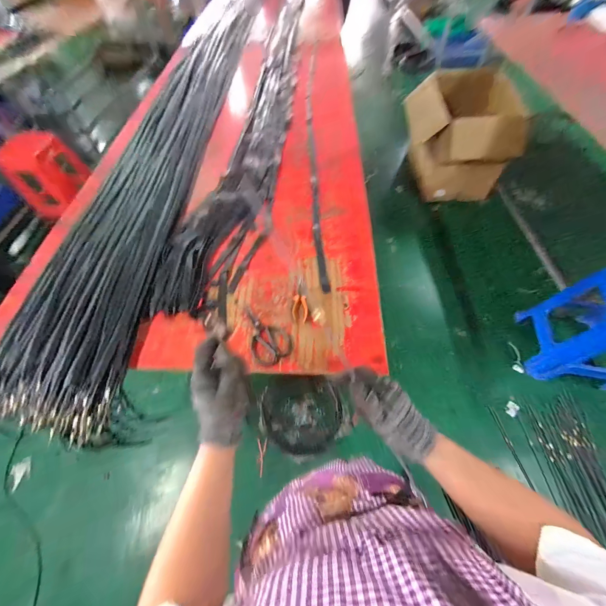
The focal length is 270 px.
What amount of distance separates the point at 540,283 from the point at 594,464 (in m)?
0.833

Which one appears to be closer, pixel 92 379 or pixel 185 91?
pixel 92 379

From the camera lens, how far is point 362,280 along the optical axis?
2.848 ft

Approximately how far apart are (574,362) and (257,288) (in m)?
1.592

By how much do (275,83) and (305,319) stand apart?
1.579 m

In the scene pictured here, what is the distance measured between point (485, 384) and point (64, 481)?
206.4 centimetres

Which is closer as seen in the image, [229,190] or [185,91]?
[229,190]

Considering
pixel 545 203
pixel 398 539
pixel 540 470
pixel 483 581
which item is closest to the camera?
pixel 483 581

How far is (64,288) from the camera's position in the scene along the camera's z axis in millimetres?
853

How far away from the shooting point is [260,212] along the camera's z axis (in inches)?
41.57

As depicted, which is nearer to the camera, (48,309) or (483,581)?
(483,581)

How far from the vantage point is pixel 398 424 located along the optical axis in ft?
1.019

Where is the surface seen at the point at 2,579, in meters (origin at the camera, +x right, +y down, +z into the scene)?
(-1.186, 1.087, 1.070)

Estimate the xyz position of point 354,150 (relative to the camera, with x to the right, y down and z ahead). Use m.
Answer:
(0.225, -0.671, 1.206)

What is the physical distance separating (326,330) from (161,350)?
47.7 centimetres

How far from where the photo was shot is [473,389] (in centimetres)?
138.0

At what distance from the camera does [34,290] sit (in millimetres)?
860

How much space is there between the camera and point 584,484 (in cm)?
117.6

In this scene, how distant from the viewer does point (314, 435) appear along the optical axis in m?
1.302

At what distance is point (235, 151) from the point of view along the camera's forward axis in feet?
4.209

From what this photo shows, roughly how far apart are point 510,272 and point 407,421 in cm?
169.4

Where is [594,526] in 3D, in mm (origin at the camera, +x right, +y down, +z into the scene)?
(1176, 904, 1125)

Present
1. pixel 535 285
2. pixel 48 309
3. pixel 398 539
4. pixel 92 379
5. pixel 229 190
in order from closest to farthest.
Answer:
pixel 398 539, pixel 92 379, pixel 48 309, pixel 229 190, pixel 535 285
